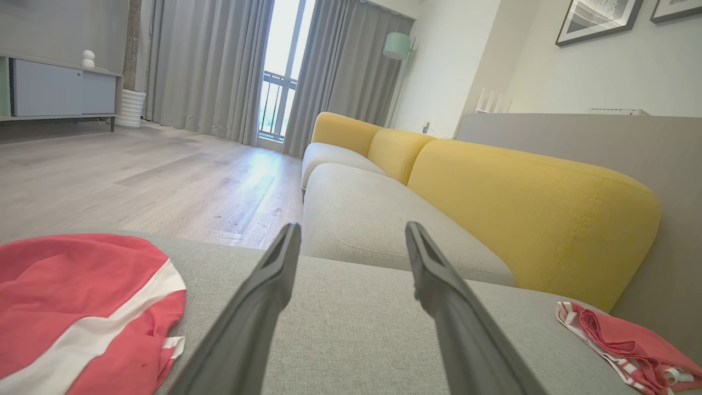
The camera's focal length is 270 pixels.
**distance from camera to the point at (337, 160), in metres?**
Somewhere near 1.737 metres.

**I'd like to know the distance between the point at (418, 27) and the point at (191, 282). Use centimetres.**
roughly 373.9 centimetres

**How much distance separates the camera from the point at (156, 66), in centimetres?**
Maybe 300.8 centimetres.

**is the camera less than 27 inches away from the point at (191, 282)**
Yes

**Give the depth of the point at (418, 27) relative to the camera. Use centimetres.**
I'd say 312.4 centimetres.

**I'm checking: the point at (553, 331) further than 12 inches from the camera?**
Yes

